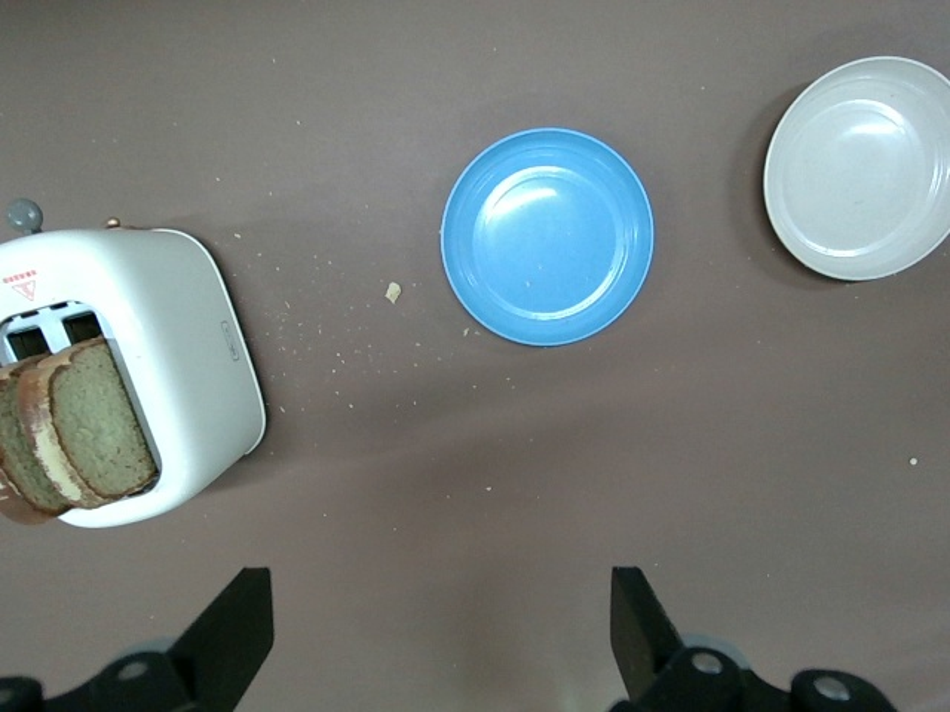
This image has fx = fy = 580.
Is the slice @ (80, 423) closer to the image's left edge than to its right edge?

Yes.

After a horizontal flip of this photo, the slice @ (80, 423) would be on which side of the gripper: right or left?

Right.

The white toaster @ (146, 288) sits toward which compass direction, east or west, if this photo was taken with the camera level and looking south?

East.

